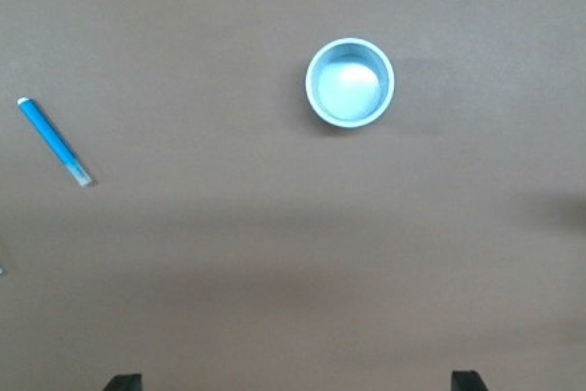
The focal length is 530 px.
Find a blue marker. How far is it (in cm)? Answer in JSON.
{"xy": [29, 108], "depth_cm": 64.9}
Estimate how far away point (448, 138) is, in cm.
63.0
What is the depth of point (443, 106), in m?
0.626
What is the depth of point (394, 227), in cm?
64.9
